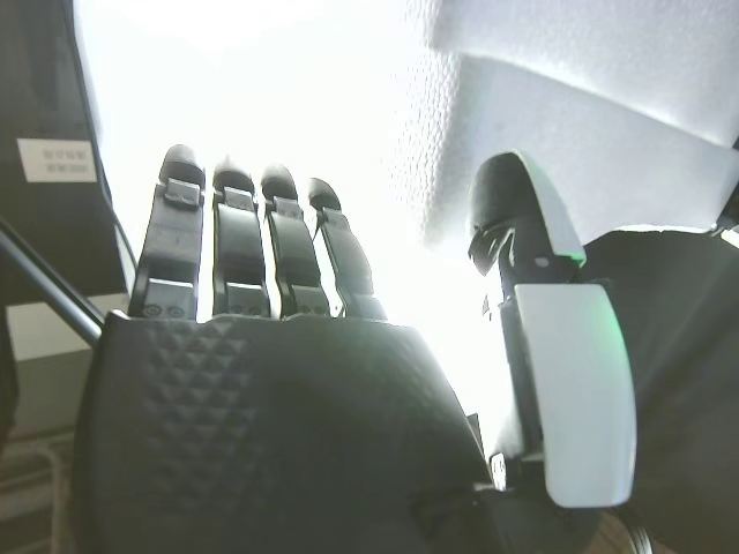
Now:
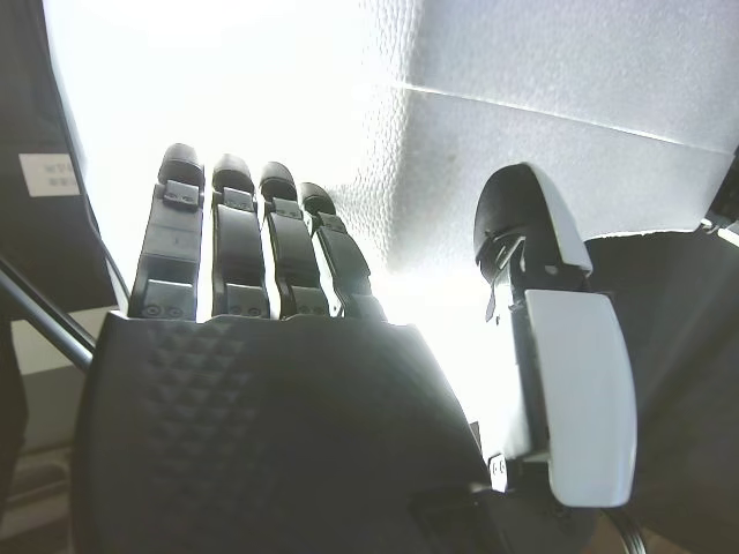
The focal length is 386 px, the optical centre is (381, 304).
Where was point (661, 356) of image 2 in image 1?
[653, 354]
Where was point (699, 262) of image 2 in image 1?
[693, 263]
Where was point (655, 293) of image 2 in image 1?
[650, 293]
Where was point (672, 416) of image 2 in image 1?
[663, 413]
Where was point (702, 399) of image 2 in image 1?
[692, 398]
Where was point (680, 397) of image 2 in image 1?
[671, 395]
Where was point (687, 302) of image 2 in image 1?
[681, 302]
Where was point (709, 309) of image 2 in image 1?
[702, 310]
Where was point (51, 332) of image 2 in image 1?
[65, 310]
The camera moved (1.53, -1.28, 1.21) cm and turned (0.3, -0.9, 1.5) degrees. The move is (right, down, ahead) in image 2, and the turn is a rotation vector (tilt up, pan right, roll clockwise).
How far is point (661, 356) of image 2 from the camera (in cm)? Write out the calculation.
Same point in image 1: (653, 354)
Lens distortion: small
Without the rotation = (653, 354) rotated by (-0.3, 0.9, -1.5) degrees = (664, 349)
Parallax in y = 349 - 356 = -7 px, too small to triangulate
Estimated depth ≈ 83.4 cm
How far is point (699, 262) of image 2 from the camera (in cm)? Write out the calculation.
Same point in image 1: (693, 263)
Lens distortion: too large to triangulate
Estimated depth ≈ 74.3 cm
